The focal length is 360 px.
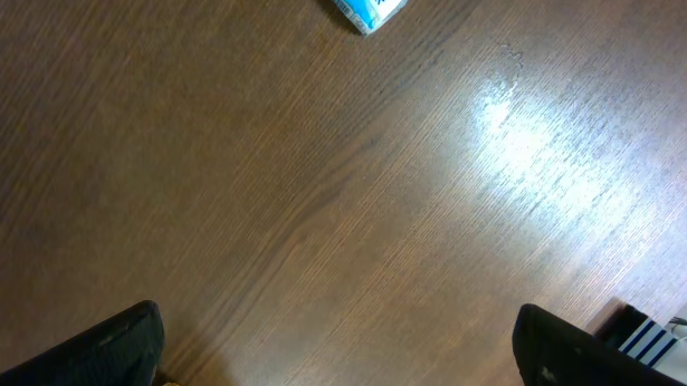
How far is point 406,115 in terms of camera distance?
0.278 meters

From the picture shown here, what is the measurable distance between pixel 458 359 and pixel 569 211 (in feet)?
0.566

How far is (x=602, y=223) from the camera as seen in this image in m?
0.338

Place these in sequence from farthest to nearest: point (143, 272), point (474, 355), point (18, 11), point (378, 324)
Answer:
point (474, 355) → point (378, 324) → point (143, 272) → point (18, 11)

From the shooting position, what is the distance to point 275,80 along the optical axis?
255 millimetres

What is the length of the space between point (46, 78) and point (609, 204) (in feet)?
1.501

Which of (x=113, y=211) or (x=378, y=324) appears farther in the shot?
(x=378, y=324)

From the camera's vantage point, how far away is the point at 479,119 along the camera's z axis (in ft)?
0.948

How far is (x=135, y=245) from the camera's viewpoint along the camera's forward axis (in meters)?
0.268

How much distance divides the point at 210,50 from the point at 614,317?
45.0cm

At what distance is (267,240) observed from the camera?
11.22 inches

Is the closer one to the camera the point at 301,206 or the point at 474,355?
the point at 301,206

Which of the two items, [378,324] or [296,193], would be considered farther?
[378,324]

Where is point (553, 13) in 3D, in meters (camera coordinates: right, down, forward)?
(0.161, -0.137, 0.277)

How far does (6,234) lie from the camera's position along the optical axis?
25.1 centimetres

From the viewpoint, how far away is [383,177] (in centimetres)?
28.8

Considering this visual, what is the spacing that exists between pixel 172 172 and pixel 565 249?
0.346 meters

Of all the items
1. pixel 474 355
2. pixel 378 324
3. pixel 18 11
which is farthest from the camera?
pixel 474 355

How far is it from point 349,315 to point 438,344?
0.095 m

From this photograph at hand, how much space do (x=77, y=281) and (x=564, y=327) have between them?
31.5 cm

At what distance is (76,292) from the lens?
10.63 inches

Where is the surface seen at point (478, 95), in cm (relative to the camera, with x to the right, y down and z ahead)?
(10.5, -7.6, 28.4)

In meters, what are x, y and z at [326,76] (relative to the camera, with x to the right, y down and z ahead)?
(-0.012, -0.084, 0.260)
